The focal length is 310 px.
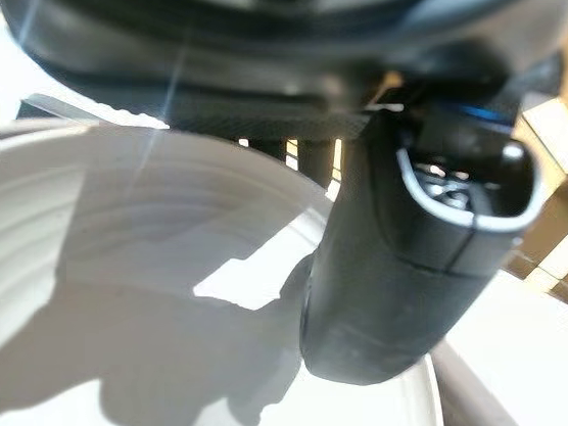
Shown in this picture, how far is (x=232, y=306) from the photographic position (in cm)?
11.2

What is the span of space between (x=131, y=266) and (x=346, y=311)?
0.244 feet

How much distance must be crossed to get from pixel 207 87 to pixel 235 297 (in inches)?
2.92

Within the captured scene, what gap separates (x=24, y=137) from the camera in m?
0.083

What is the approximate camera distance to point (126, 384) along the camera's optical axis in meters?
0.097

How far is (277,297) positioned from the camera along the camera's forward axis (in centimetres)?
11.7

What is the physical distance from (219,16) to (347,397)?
0.370 feet

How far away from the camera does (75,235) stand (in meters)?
0.097

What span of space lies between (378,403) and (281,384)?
0.035 meters

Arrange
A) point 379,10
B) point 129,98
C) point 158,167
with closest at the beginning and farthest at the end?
1. point 379,10
2. point 129,98
3. point 158,167

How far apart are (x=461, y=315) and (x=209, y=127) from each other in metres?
0.073

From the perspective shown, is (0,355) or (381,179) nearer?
(381,179)

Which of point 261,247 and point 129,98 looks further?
point 261,247

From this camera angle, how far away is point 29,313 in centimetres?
8.8

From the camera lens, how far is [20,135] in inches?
3.31

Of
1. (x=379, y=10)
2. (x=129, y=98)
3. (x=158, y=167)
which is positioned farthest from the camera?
(x=158, y=167)

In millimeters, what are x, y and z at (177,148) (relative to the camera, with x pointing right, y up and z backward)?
(-33, 20, -101)

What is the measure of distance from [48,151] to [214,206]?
47 mm

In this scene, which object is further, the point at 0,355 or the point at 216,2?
the point at 0,355

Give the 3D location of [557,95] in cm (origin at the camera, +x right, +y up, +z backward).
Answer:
(4.9, 2.1, -5.4)

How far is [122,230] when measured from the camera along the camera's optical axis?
104 millimetres

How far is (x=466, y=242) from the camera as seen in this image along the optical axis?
0.141ft

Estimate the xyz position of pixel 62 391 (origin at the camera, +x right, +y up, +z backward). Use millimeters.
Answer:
(-63, -51, -91)
